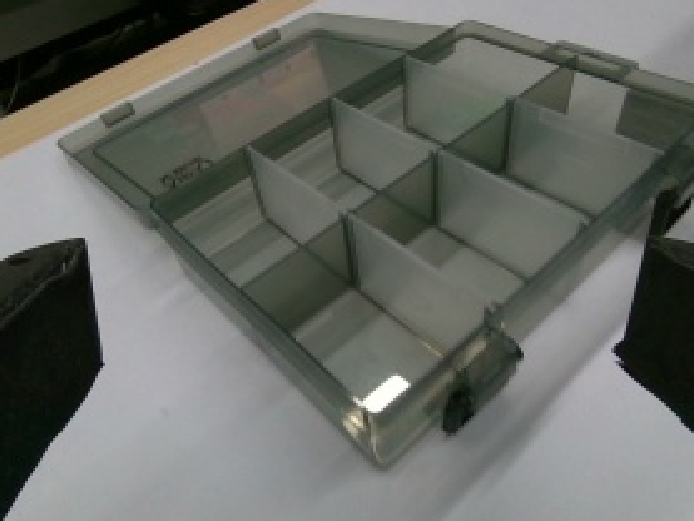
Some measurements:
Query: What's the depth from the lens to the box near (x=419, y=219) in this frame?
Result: 9 in
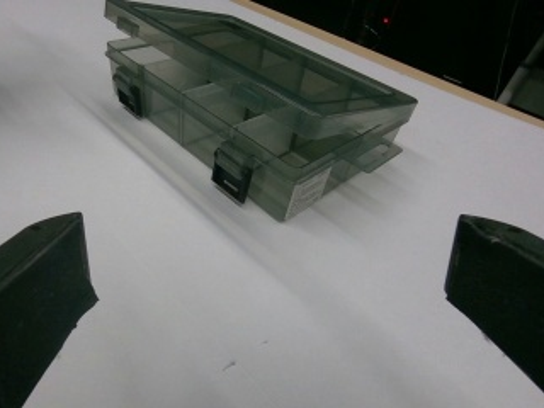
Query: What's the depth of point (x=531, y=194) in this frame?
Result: 11 in
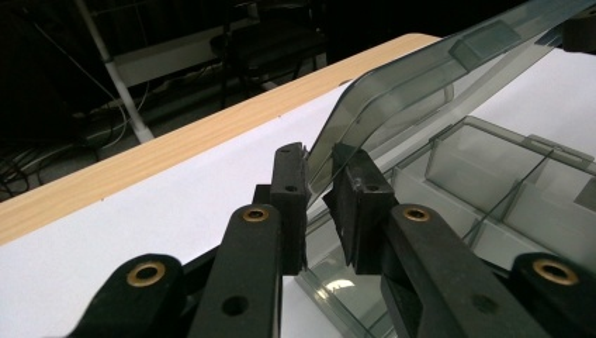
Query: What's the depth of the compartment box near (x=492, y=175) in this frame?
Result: 8 in
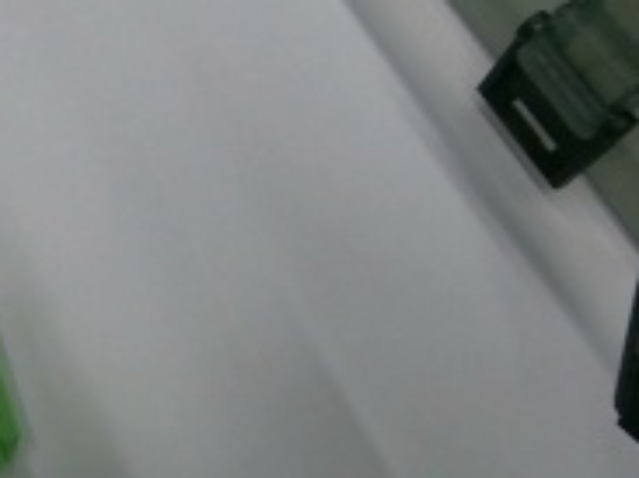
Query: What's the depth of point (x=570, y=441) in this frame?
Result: 6 in
